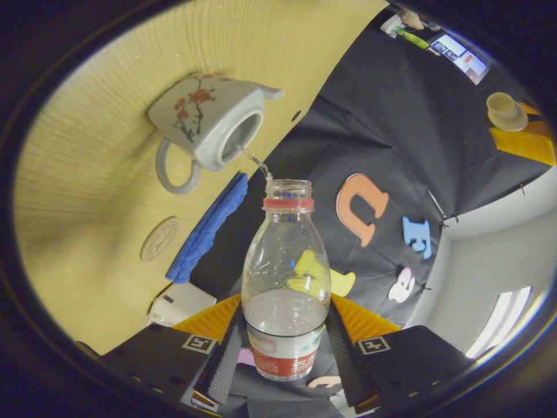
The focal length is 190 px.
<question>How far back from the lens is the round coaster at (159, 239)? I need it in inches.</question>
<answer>~11.3 inches.</answer>
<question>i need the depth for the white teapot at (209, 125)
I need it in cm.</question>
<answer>~8.8 centimeters.</answer>
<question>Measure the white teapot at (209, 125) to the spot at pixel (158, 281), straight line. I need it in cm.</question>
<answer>~48.2 centimeters.</answer>
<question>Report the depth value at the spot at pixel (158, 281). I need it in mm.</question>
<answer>~382 millimeters.</answer>
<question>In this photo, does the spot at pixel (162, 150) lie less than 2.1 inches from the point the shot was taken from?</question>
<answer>Nope.</answer>
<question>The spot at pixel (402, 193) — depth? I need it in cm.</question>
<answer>~104.6 centimeters.</answer>
